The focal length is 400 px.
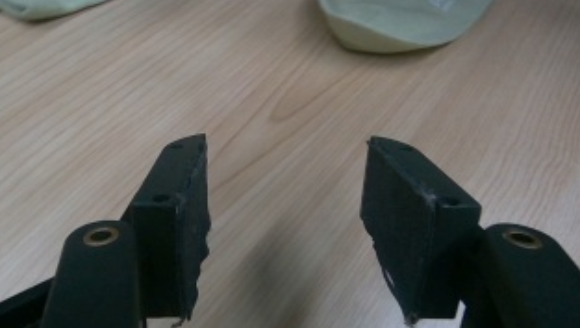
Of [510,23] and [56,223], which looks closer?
[56,223]

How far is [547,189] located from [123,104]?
167 millimetres

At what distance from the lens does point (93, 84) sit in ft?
0.528

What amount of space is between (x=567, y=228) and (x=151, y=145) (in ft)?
0.503

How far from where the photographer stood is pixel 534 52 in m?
0.207

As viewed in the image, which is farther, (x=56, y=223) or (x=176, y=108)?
(x=176, y=108)

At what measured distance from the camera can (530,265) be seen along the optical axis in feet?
0.216

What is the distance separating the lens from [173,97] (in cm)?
16.2

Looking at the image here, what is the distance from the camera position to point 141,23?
0.608 feet

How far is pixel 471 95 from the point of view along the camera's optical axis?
0.185 m

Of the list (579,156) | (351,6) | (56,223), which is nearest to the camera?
(56,223)

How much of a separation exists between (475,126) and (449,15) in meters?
0.074

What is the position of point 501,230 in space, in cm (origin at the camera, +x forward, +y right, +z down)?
(7.4, 3.6, 1.2)

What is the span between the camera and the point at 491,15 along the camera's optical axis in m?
0.221

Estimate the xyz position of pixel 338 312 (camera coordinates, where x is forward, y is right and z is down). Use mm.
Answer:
(124, 14, 45)

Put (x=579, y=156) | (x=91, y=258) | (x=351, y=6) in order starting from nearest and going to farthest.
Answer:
1. (x=91, y=258)
2. (x=579, y=156)
3. (x=351, y=6)

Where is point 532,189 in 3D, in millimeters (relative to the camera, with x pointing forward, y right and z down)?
(160, 90, 10)

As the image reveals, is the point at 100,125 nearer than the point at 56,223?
No

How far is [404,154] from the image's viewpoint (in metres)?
0.095

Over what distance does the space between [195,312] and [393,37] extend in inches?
5.60

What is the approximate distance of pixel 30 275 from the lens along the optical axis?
0.116 metres

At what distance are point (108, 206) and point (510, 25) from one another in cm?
21.3

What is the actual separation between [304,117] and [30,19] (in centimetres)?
13.9
